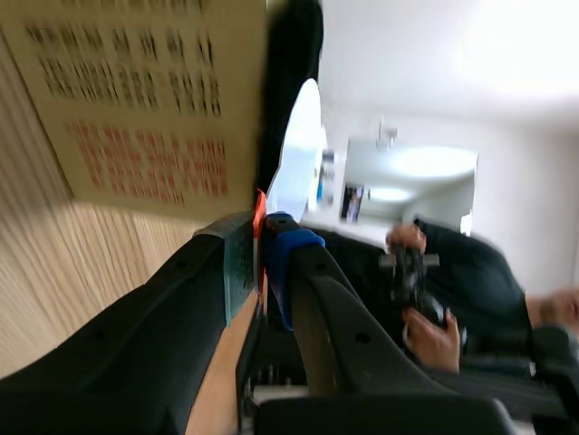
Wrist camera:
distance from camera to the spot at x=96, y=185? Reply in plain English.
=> Its depth is about 0.17 meters.
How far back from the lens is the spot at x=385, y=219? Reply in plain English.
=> I'd say 2.63 meters.
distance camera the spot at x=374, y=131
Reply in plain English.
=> Close to 2.38 meters.
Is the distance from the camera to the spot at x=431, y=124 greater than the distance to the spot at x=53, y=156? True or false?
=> True
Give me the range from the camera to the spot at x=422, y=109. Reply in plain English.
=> That's 2.18 meters.
